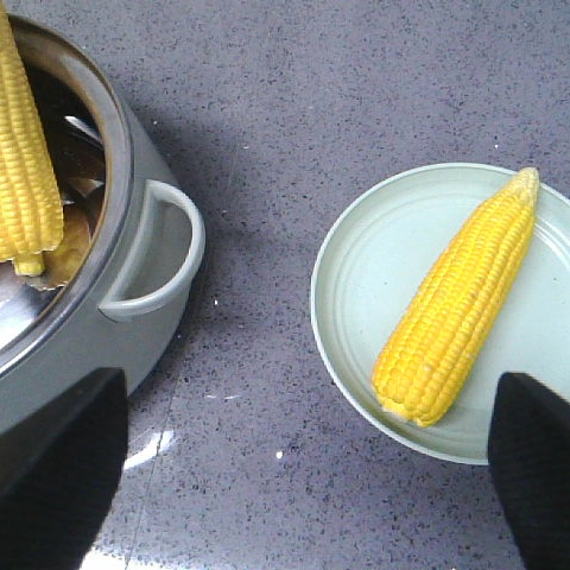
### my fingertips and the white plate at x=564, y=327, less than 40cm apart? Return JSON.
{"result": true}

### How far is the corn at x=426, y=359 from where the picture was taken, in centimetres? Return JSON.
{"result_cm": 33.7}

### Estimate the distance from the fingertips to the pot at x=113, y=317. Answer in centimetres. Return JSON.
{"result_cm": 19.4}

